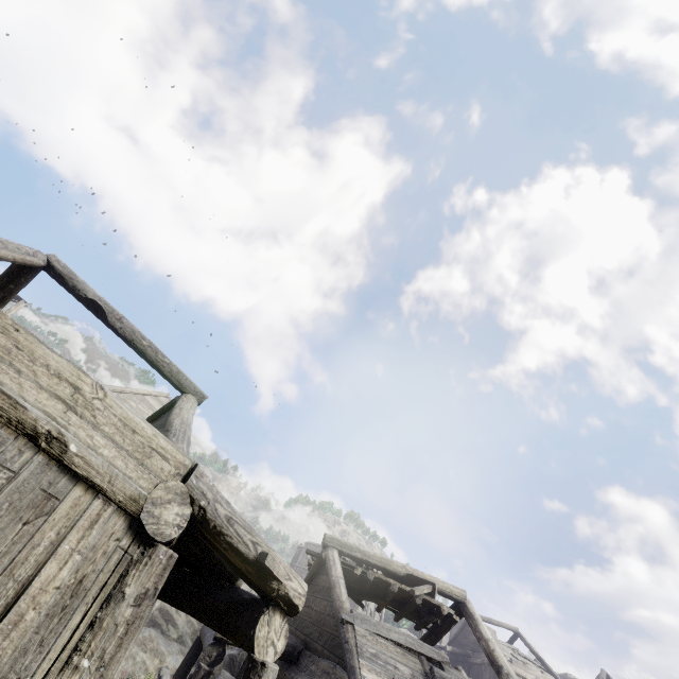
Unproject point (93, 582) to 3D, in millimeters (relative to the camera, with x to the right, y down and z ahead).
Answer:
(-2398, 2377, 3314)

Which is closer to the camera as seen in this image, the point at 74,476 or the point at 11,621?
the point at 11,621

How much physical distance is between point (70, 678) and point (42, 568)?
0.95 meters

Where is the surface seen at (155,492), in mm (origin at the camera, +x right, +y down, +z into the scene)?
(-2069, 1723, 3816)

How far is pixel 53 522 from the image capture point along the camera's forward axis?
3.28 metres

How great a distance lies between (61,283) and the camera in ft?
26.9

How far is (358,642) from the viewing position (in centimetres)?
732

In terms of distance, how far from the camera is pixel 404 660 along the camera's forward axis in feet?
24.8

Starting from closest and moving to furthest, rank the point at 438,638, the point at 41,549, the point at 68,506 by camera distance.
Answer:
the point at 41,549, the point at 68,506, the point at 438,638

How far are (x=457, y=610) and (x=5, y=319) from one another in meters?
14.0

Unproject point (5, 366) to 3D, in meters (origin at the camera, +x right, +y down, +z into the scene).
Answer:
(-3.35, 0.27, 3.41)

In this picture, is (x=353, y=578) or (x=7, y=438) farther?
(x=353, y=578)

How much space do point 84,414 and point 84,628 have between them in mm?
2007

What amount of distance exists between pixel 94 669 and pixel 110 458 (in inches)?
71.2

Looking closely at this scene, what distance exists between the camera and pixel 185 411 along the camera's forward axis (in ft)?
23.5

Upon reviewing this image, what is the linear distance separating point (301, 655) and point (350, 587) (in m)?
3.69

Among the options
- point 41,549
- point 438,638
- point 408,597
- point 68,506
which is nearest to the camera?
point 41,549

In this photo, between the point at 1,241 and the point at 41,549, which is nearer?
the point at 41,549

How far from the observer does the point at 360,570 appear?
1041 cm

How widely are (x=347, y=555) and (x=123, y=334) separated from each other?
9495mm

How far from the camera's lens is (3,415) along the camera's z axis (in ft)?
10.7

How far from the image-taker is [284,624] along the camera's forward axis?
4.60 metres

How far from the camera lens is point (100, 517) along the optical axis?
350 centimetres
